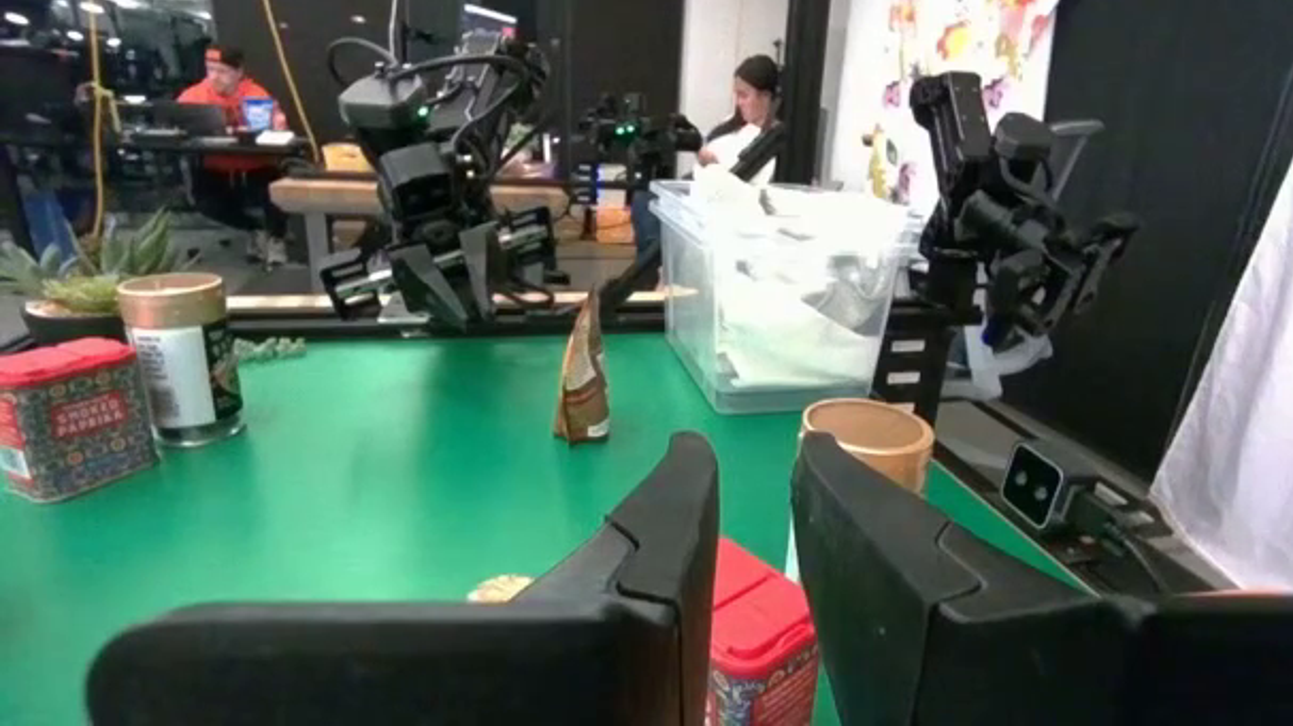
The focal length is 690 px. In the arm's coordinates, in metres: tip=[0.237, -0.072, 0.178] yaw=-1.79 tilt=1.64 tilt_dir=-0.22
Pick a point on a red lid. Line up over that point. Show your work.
Red lid: at (759, 622)
Where the gripper would land: below the image
Gap right in the image ≈ 0.021 m
Gap up in the image ≈ 0.099 m
Image right, in the arm's axes = (cos(yaw), sin(yaw)) = (cos(-1.79), sin(-1.79)) = (-0.217, -0.976)
Image up, in the arm's axes = (-sin(yaw), cos(yaw)) = (0.976, -0.217)
Move = gap right × image right + gap up × image up = 0.021 × (-0.217, -0.976) + 0.099 × (0.976, -0.217) = (0.092, -0.042) m
Goal = tip + move = (0.237, -0.072) + (0.092, -0.042) = (0.329, -0.114) m
Length of the move = √(0.092² + (-0.042)²) = 0.101 m
Lined up before the move (within 0.02 m)? 0.101 ≥ 0.02, so no
